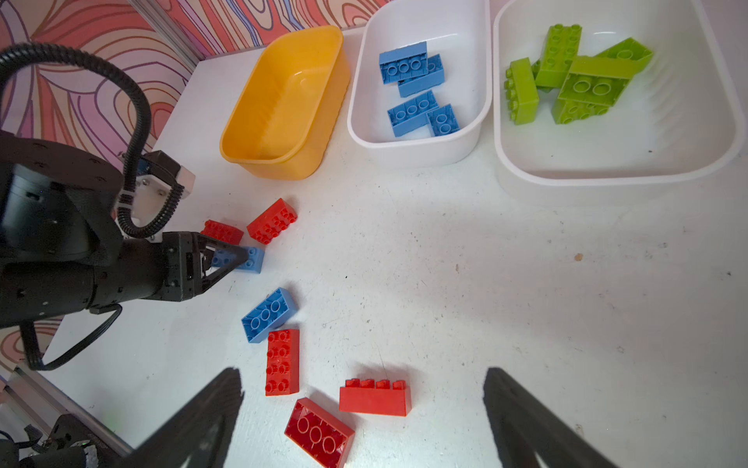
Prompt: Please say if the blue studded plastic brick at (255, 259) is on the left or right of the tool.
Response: Left.

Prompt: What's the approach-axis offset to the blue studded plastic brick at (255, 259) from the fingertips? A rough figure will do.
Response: Around 247 mm.

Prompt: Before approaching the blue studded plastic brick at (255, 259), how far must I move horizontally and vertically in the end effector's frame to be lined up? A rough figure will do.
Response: 139 mm to the left, 107 mm down.

